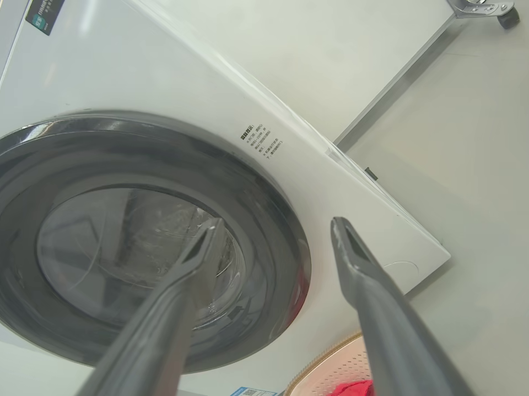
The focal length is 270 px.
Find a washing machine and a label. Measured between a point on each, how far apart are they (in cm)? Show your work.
Washing machine: at (117, 141), depth ≈ 30.8 cm
Label: at (258, 136), depth ≈ 35.3 cm
Difference in the image plane ≈ 15.9 cm
Depth difference = 35.3 − 30.8 = 4.5 cm
Distance = √(difference in the image plane² + depth difference²) = √(15.9² + 4.5²) = 16.5 cm
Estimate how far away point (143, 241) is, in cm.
44.8
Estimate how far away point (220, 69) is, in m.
0.311
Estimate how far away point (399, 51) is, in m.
0.850
